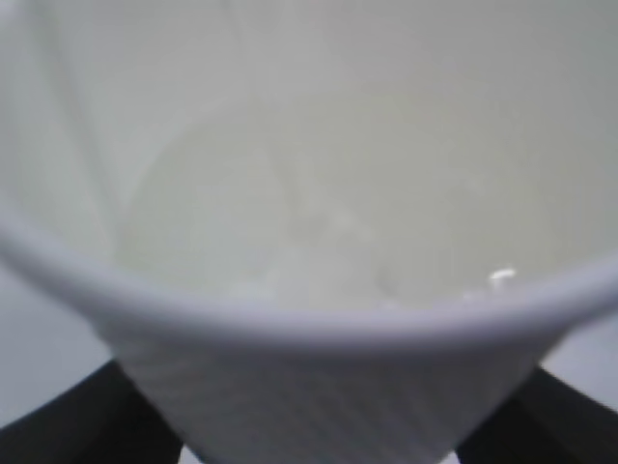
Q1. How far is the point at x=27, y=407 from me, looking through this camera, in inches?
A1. About 12.7 inches

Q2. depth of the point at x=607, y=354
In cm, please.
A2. About 30.6 centimetres

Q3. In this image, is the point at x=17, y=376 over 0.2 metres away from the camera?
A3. Yes

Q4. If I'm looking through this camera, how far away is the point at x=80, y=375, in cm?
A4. About 33.9 centimetres

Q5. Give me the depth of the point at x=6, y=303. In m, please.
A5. About 0.394 metres

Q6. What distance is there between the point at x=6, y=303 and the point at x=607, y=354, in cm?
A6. About 44.8 centimetres

